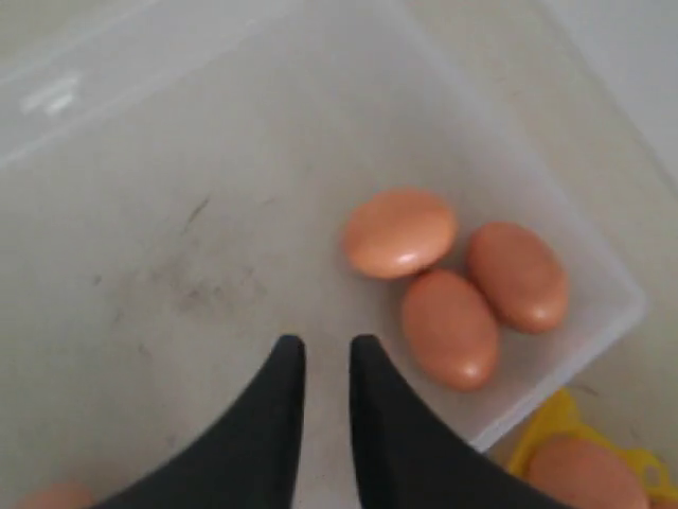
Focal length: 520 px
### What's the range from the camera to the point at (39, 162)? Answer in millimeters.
I'd say 270 millimeters.

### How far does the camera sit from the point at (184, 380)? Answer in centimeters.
That's 25.5 centimeters.

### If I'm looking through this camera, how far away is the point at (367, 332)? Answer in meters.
Looks like 0.272 meters.

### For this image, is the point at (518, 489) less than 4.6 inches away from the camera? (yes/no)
yes

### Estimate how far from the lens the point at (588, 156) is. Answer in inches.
I'd say 12.4 inches.

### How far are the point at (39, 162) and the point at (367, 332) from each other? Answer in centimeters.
It comes to 18.9 centimeters.

